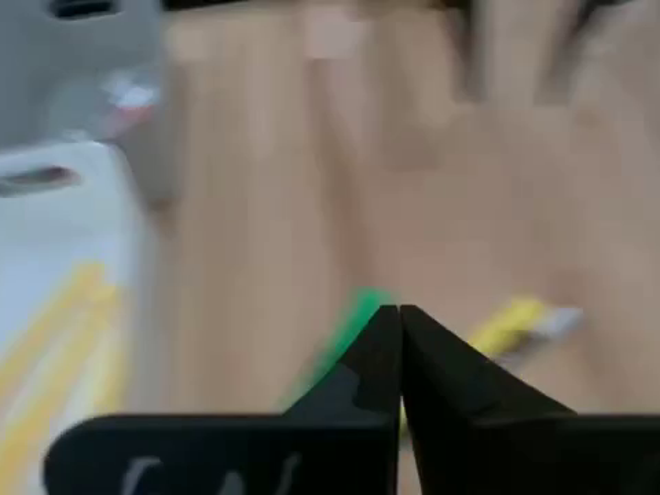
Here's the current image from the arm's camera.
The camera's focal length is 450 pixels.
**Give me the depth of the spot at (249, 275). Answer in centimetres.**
30.1 centimetres

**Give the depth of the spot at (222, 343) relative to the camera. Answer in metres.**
0.279 metres

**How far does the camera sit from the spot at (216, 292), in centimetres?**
29.7 centimetres

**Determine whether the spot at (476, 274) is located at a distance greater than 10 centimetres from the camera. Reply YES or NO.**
YES

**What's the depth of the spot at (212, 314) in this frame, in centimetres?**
28.9 centimetres

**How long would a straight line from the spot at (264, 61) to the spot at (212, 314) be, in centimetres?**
24.6 centimetres

